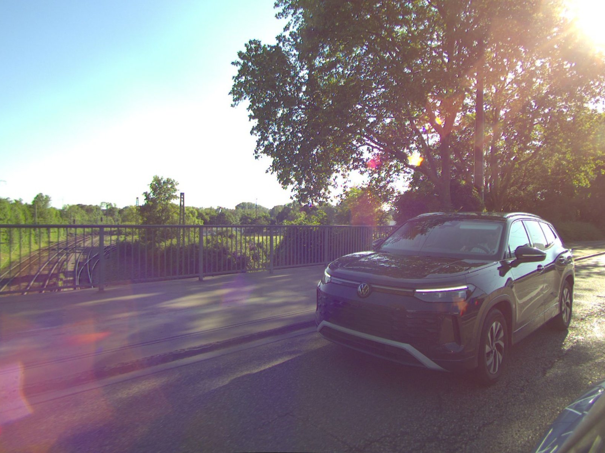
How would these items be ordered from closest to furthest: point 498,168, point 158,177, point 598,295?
point 598,295
point 498,168
point 158,177

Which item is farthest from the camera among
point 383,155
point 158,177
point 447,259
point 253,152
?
point 158,177

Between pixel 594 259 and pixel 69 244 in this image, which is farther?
pixel 594 259

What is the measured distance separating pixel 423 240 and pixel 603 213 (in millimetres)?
47767

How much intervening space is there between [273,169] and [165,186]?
47.3 meters

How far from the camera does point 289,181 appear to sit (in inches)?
633

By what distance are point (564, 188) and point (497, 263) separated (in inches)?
1528

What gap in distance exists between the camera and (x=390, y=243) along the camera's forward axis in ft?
17.3

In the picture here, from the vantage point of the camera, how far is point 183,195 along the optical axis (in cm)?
3916

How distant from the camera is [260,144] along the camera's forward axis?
1698cm

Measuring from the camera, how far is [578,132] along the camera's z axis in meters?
24.6

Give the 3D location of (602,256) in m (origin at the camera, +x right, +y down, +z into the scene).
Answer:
(13.23, 1.27, 17.63)

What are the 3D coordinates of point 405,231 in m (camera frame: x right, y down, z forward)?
(1.43, 0.07, 5.39)

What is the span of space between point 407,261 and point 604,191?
2163 inches

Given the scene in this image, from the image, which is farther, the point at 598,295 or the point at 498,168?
the point at 498,168

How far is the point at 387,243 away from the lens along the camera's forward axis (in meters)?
5.29

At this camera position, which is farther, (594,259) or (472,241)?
(594,259)

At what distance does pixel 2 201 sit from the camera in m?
75.1

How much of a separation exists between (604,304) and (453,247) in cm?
464

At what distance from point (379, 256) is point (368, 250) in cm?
39

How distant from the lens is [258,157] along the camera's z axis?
16676 millimetres

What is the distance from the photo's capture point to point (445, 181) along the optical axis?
65.7ft

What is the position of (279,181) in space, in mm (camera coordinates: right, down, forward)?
(-964, -1796, 15598)
